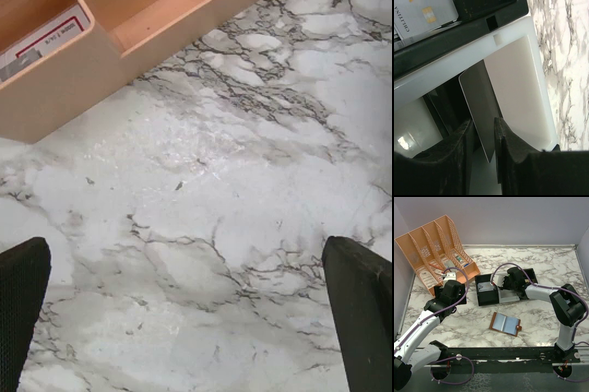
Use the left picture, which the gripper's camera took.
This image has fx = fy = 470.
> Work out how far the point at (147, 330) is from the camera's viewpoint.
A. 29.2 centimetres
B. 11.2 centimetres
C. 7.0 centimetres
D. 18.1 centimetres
A.
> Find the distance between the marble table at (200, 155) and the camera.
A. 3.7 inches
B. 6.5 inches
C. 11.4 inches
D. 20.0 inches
C.
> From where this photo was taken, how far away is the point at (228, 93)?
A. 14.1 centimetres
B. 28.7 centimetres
B.
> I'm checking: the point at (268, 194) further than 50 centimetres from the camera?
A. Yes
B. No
B.
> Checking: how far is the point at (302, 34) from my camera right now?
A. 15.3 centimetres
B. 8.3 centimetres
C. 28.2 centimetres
C.
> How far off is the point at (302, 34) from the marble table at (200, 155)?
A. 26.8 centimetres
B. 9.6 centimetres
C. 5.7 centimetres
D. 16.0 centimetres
B.
